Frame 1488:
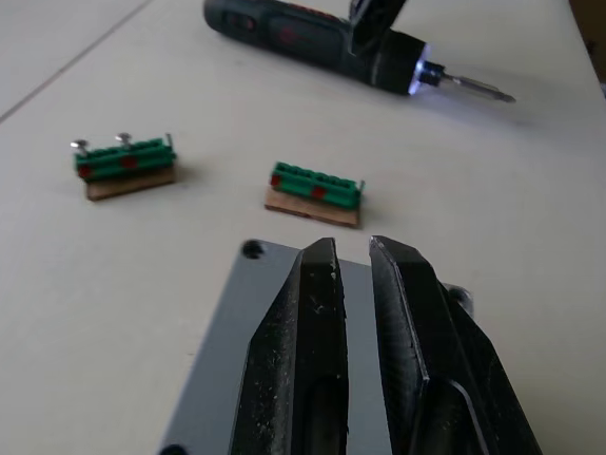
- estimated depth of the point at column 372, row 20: 267 millimetres
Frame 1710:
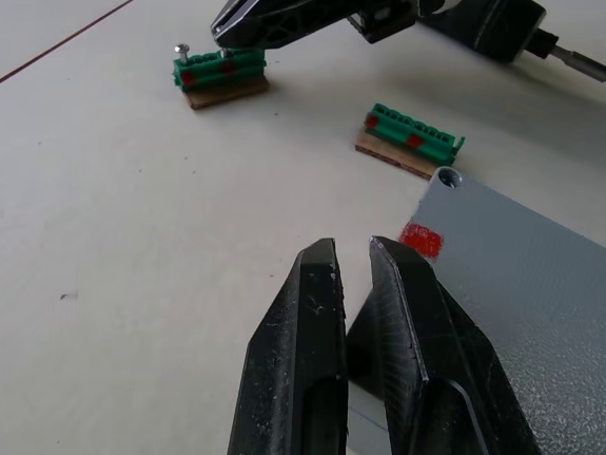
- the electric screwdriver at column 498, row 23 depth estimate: 253 millimetres
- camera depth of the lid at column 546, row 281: 111 millimetres
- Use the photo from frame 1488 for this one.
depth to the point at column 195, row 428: 107 millimetres
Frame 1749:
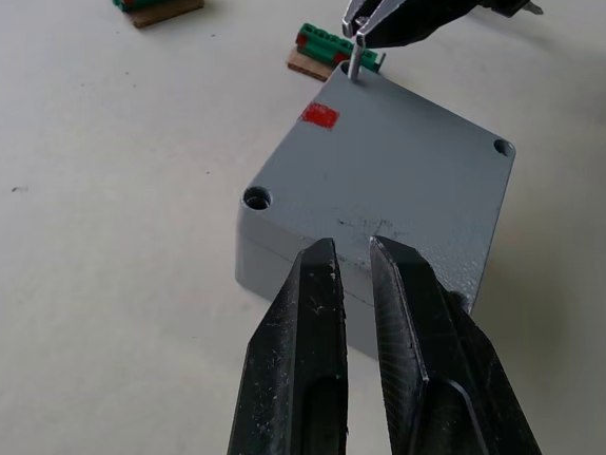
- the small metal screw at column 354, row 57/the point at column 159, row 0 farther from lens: The point at column 159, row 0
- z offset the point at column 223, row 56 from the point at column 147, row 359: 78 millimetres
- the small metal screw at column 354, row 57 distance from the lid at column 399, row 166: 42 millimetres
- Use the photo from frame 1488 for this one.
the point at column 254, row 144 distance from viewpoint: 252 millimetres
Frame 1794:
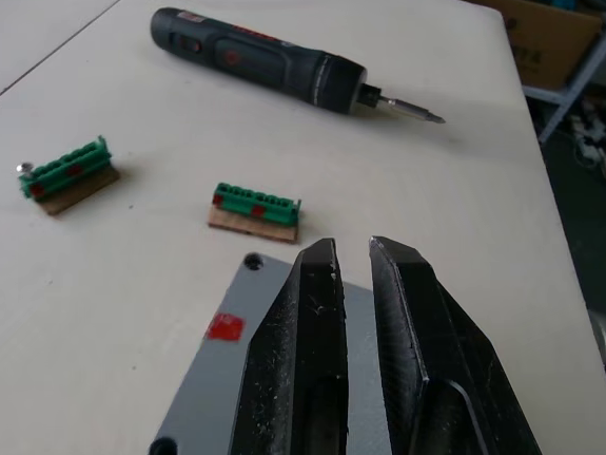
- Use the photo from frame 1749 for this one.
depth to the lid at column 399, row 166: 133 millimetres
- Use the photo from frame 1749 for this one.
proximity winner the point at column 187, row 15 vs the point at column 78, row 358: The point at column 78, row 358
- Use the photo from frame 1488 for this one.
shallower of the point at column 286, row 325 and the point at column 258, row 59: The point at column 286, row 325
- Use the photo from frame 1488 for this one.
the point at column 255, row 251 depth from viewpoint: 143 millimetres
